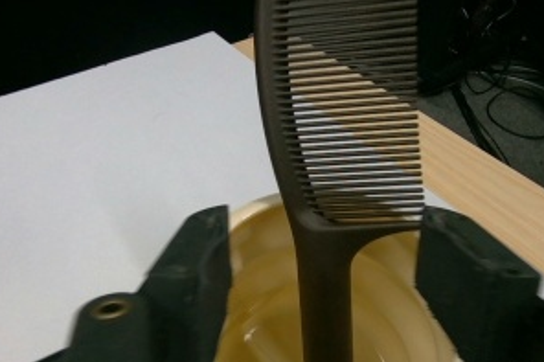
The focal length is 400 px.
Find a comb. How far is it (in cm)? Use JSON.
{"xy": [333, 37], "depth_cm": 9.5}
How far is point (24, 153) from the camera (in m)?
0.297
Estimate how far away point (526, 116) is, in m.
1.463
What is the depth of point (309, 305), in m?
0.109
